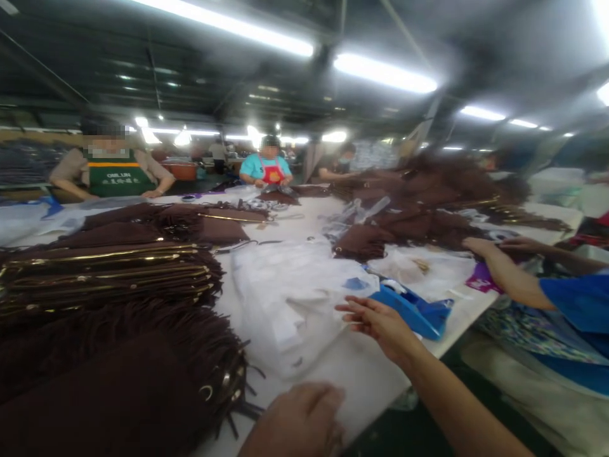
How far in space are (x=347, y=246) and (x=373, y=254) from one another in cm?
9.4

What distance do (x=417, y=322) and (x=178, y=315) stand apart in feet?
1.552

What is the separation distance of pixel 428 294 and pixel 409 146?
214.4 centimetres

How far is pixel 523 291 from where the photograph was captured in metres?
0.556

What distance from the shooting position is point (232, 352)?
311mm

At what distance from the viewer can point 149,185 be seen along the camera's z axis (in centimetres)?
152.0

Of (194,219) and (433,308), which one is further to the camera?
(194,219)

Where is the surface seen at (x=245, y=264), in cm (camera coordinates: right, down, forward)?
(-17.3, 13.7, 56.3)

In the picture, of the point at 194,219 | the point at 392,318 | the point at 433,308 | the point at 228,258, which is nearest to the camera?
the point at 392,318

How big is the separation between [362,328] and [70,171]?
6.500ft

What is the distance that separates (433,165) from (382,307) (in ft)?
7.502

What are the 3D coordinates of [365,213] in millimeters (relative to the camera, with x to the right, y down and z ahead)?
(292, -96, 991)

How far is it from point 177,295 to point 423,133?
2.581m

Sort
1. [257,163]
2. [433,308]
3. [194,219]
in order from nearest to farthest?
[433,308] < [194,219] < [257,163]

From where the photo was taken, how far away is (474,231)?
91.5 cm

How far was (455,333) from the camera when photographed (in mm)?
468

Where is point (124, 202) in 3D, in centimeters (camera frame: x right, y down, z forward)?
(-112.1, -21.2, 116.4)

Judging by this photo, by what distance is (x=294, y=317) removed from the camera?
0.435 m

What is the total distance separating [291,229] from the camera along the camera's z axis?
36.57 inches

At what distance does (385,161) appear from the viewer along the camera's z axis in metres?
4.607

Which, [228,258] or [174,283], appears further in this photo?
[228,258]

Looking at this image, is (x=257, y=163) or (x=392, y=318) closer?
(x=392, y=318)

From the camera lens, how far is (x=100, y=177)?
1276mm
